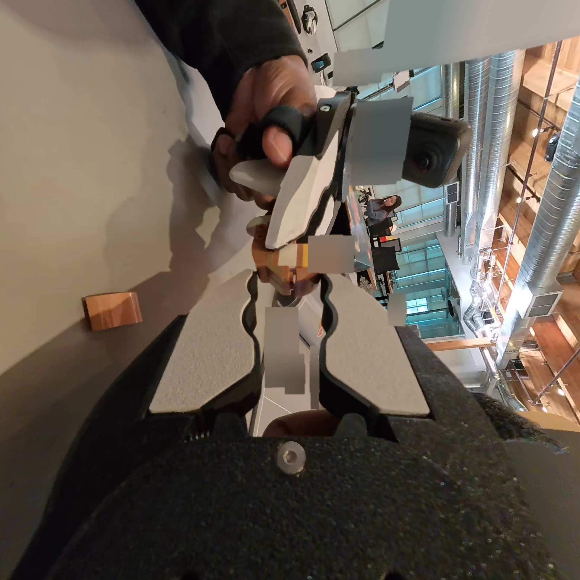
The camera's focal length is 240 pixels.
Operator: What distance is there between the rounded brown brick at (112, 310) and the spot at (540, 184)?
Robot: roughly 539.6 centimetres
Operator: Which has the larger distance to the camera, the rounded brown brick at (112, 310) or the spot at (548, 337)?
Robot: the spot at (548, 337)
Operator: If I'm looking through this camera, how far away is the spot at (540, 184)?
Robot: roughly 360.8 centimetres
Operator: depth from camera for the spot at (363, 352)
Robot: roughly 7.9 centimetres
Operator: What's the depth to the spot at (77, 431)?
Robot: roughly 10.2 centimetres
